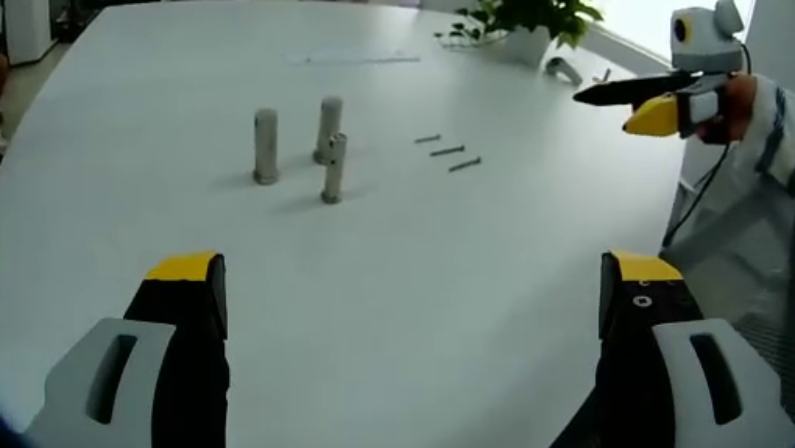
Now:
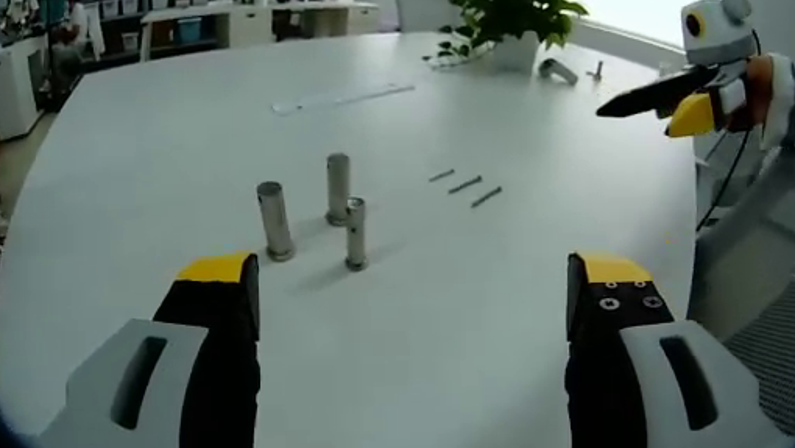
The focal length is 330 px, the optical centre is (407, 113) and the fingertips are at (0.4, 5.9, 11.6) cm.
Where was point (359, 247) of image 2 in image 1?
[335, 182]
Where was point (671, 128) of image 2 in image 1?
[629, 123]
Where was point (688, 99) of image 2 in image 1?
[655, 99]
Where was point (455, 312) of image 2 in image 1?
[413, 256]
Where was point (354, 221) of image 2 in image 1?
[334, 154]
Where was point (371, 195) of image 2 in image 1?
[357, 143]
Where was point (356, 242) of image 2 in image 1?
[333, 176]
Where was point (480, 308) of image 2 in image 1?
[438, 258]
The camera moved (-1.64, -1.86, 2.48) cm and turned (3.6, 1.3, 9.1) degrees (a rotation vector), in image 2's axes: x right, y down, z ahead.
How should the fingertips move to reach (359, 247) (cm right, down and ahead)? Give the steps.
In image 1: (335, 182)
Lens distortion: too large to triangulate
Depth ≈ 22.8 cm
Right of the camera ≈ -3.6 cm
Down from the camera ≈ 9.9 cm
From the fingertips = (right, down, depth) − fingertips = (-3.6, 9.9, 22.8) − (0.4, 5.9, 11.6) = (-4.0, 4.0, 11.2) cm
Between the fingers? no
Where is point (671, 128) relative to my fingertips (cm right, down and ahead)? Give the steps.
In image 1: (629, 123)
Lens distortion: too large to triangulate
Depth ≈ 17.1 cm
Right of the camera ≈ 17.9 cm
Down from the camera ≈ 1.1 cm
From the fingertips = (right, down, depth) − fingertips = (17.9, 1.1, 17.1) − (0.4, 5.9, 11.6) = (17.5, -4.8, 5.5) cm
Between the fingers? no
